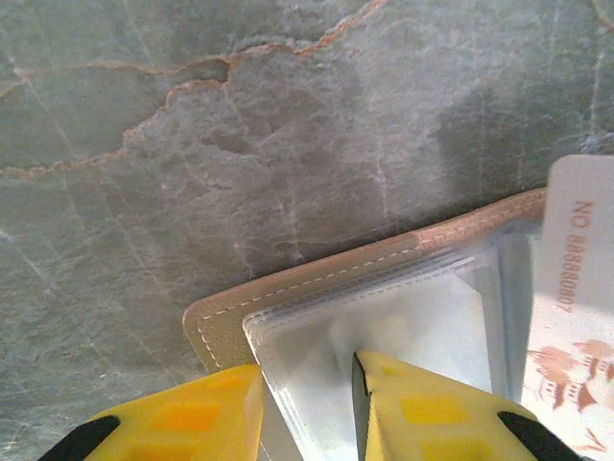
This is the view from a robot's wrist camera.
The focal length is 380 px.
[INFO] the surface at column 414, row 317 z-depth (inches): 4
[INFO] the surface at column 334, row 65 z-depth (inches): 3
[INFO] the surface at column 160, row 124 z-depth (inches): 3
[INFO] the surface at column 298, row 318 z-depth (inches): 3
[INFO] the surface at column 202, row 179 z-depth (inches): 3
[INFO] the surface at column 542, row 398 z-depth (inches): 3
